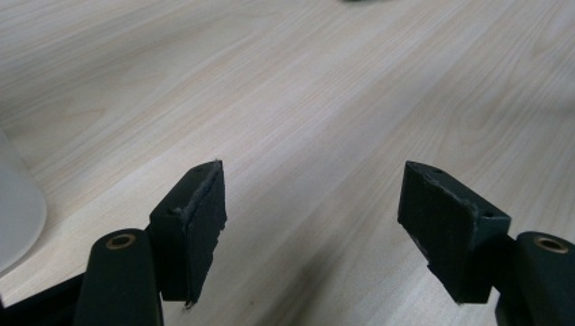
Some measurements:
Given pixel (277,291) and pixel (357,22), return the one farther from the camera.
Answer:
pixel (357,22)
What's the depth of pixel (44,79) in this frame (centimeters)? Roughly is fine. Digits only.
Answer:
18
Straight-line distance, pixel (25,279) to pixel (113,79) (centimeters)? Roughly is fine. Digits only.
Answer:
12
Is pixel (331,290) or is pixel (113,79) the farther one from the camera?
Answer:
pixel (113,79)
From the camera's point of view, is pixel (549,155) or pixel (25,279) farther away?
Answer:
pixel (549,155)
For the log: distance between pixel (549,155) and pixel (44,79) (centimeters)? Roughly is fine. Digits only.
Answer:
31
